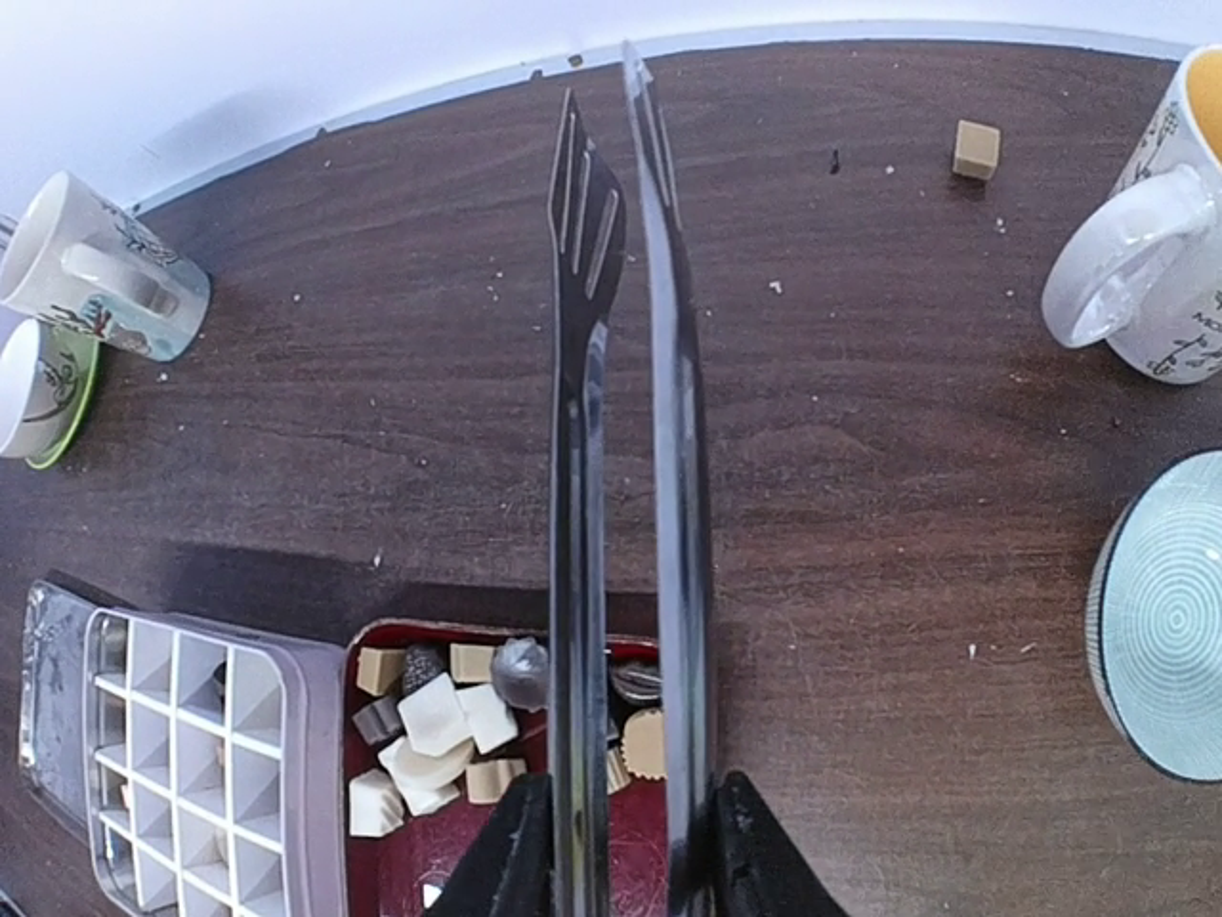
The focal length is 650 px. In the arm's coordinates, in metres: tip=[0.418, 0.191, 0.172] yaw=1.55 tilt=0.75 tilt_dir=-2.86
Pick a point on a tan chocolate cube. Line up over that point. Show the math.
Tan chocolate cube: at (978, 142)
Going straight down, the gripper lands at: (630, 800)
Gap right in the picture ≈ 0.135 m
Gap up in the picture ≈ 0.232 m
Picture right, in the arm's axes = (cos(yaw), sin(yaw)) = (cos(1.55), sin(1.55)) = (0.021, 1.000)
Picture up, in the arm's axes = (-sin(yaw), cos(yaw)) = (-1.000, 0.021)
Move = gap right × picture right + gap up × picture up = 0.135 × (0.021, 1.000) + 0.232 × (-1.000, 0.021) = (-0.229, 0.140) m
Target = tip + move = (0.418, 0.191) + (-0.229, 0.140) = (0.189, 0.331) m
Length of the move = √((-0.229)² + 0.140²) = 0.268 m
Lined up before the move (within 0.02 m)? 0.268 ≥ 0.02, so no
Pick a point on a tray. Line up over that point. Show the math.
Tray: at (392, 868)
Going straight down, the gripper lands at: (630, 800)
Gap right in the picture ≈ -0.163 m
Gap up in the picture ≈ -0.088 m
Picture right, in the arm's axes = (cos(yaw), sin(yaw)) = (cos(1.55), sin(1.55)) = (0.021, 1.000)
Picture up, in the arm's axes = (-sin(yaw), cos(yaw)) = (-1.000, 0.021)
Move = gap right × picture right + gap up × picture up = -0.163 × (0.021, 1.000) + (-0.088) × (-1.000, 0.021) = (0.085, -0.165) m
Target = tip + move = (0.418, 0.191) + (0.085, -0.165) = (0.503, 0.026) m
Length of the move = √(0.085² + (-0.165)²) = 0.186 m
Lined up before the move (within 0.02 m)? 0.186 ≥ 0.02, so no
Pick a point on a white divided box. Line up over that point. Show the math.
White divided box: at (214, 822)
Going straight down, the gripper lands at: (630, 800)
Gap right in the picture ≈ -0.236 m
Gap up in the picture ≈ -0.072 m
Picture right, in the arm's axes = (cos(yaw), sin(yaw)) = (cos(1.55), sin(1.55)) = (0.021, 1.000)
Picture up, in the arm's axes = (-sin(yaw), cos(yaw)) = (-1.000, 0.021)
Move = gap right × picture right + gap up × picture up = -0.236 × (0.021, 1.000) + (-0.072) × (-1.000, 0.021) = (0.067, -0.238) m
Target = tip + move = (0.418, 0.191) + (0.067, -0.238) = (0.485, -0.047) m
Length of the move = √(0.067² + (-0.238)²) = 0.247 m
Lined up before the move (within 0.02 m)? 0.247 ≥ 0.02, so no
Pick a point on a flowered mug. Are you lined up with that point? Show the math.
Flowered mug: at (83, 268)
Going straight down, the gripper lands at: (630, 800)
Gap right in the picture ≈ -0.311 m
Gap up in the picture ≈ 0.202 m
Picture right, in the arm's axes = (cos(yaw), sin(yaw)) = (cos(1.55), sin(1.55)) = (0.021, 1.000)
Picture up, in the arm's axes = (-sin(yaw), cos(yaw)) = (-1.000, 0.021)
Move = gap right × picture right + gap up × picture up = -0.311 × (0.021, 1.000) + 0.202 × (-1.000, 0.021) = (-0.209, -0.307) m
Target = tip + move = (0.418, 0.191) + (-0.209, -0.307) = (0.209, -0.116) m
Length of the move = √((-0.209)² + (-0.307)²) = 0.371 m
Lined up (within 0.02 m)? 0.371 ≥ 0.02, so no
